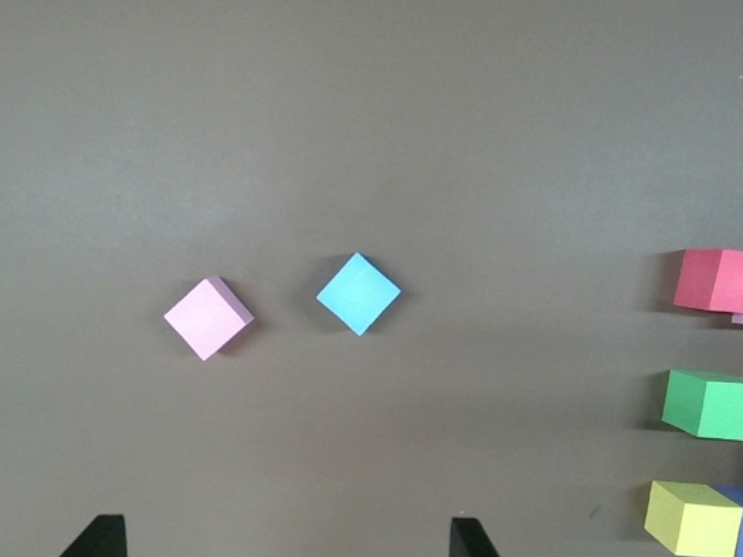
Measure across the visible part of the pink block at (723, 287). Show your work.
Real size: about 5.9 cm
Opposite edges: (721, 310), (728, 250)
Apparent size = sqrt((728 - 721)^2 + (310 - 250)^2) = 60 px
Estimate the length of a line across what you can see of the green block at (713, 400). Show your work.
Real size: about 6.6 cm
Opposite edges: (707, 437), (719, 374)
Apparent size = sqrt((719 - 707)^2 + (437 - 374)^2) = 64 px
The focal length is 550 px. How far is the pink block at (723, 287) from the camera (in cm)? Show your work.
Depth = focal length * real size / apparent size = 550 * 5.9 / 60 = 54.1 cm
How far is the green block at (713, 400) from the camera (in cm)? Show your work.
Depth = focal length * real size / apparent size = 550 * 6.6 / 64 = 56.7 cm
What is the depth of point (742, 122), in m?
0.570
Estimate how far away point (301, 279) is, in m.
0.610
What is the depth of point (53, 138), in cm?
59.4
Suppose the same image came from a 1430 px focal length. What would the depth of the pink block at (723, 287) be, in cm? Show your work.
Depth = focal length * real size / apparent size = 1430 * 5.9 / 60 = 140.6 cm
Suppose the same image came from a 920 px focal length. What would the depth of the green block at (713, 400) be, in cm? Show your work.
Depth = focal length * real size / apparent size = 920 * 6.6 / 64 = 94.9 cm
